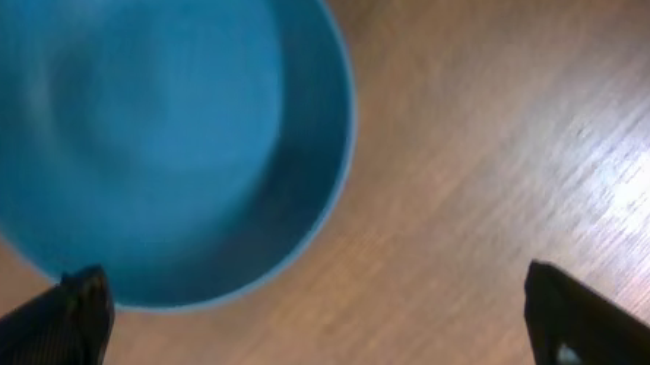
Prompt: From the tips of the fingers, how far forward along the approach axis is the large bowl located at x=151, y=124, in cm?
Response: That'd be 17.3 centimeters.

Prompt: Estimate the left/right move needed to align the gripper with the large bowl located at x=151, y=124. [cm]
Response: Close to 9.0 centimeters left.

